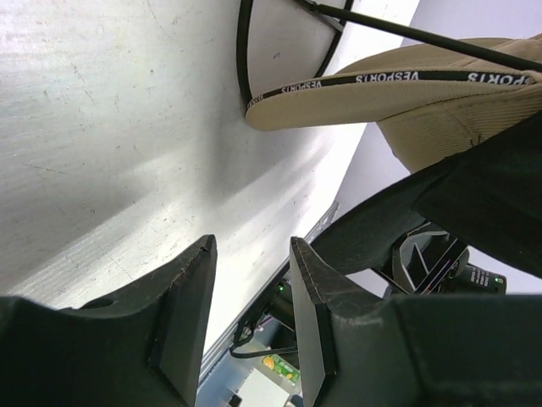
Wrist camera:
Which of the point at (442, 257) and the point at (403, 375) is at the greater distance from the camera?

The point at (442, 257)

If I'm looking through this camera, how far away is the point at (258, 275)? Answer in inches. No need to be exact.

18 inches

What distance separates the point at (197, 362) from the camera? Answer in inches. No need to be exact.

4 inches

Pick the nearer of the point at (316, 91) and the point at (126, 45).

The point at (126, 45)

What's the camera's distance to the point at (229, 181)? Answer in inches. No need to be exact.

9 inches

If you measured straight from the point at (229, 181) to the point at (403, 375) with a ruler, what would you get? Answer in inches. No need to be exact.

8 inches

